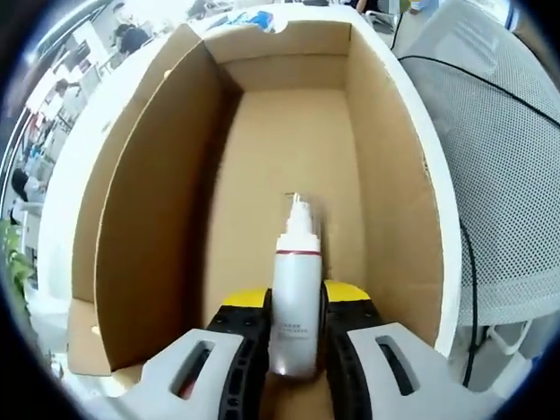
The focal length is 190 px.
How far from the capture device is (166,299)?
0.117 m

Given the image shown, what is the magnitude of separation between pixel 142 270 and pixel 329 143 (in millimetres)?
183

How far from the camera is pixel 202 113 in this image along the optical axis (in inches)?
6.21

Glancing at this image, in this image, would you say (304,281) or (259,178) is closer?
(304,281)

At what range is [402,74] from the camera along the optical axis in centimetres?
19.5

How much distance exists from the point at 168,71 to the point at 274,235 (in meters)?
0.239

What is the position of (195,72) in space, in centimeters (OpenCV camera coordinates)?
(-8.2, -12.8, 13.2)

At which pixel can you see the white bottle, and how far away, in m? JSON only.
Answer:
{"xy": [294, 299], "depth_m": 0.094}

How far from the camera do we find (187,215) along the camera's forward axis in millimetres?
151

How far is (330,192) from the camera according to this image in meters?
0.149

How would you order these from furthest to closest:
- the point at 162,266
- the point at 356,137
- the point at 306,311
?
the point at 356,137
the point at 162,266
the point at 306,311

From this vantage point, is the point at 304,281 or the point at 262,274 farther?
the point at 262,274

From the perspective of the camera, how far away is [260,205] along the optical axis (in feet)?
0.502

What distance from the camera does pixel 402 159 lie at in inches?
3.01

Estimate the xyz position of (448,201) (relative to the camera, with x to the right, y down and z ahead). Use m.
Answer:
(0.168, -0.007, 0.135)

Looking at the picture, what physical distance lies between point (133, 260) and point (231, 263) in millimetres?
76

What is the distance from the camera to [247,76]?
177mm

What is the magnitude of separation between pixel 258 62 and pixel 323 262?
206 mm
